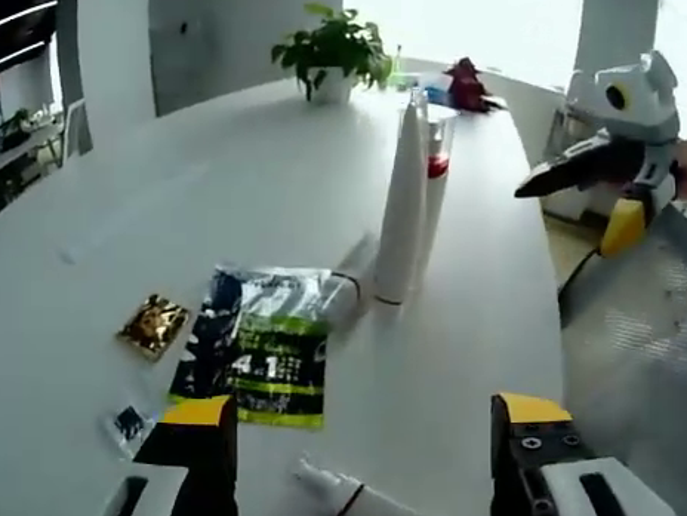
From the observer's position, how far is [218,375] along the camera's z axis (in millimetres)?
219

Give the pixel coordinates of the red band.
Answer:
(434, 168)

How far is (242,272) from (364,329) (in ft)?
0.458

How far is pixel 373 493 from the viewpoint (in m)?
0.140

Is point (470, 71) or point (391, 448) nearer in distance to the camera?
point (391, 448)

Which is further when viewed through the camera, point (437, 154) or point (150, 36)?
point (150, 36)

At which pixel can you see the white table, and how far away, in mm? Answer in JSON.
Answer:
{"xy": [102, 242], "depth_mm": 353}

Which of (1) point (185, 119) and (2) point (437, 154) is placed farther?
(1) point (185, 119)

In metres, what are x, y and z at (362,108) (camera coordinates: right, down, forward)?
(0.054, -0.467, 0.908)

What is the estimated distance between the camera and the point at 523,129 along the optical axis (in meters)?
1.940

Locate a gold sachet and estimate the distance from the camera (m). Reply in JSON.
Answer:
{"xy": [154, 326], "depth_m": 0.251}

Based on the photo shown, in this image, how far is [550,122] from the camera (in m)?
1.795

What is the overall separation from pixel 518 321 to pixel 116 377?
0.376 metres

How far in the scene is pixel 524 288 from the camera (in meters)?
0.302

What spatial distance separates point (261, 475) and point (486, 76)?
248.1cm

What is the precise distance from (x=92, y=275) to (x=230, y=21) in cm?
301.8

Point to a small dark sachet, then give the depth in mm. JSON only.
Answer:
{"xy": [128, 424], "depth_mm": 175}

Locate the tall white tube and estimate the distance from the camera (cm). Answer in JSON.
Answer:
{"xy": [400, 205], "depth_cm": 18.5}

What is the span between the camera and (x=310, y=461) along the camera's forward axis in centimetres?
17.5

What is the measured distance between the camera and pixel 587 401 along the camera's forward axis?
0.625 ft

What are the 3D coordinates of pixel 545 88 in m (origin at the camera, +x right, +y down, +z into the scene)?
(1.439, -1.231, 1.675)

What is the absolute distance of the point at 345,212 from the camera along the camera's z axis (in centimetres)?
40.8
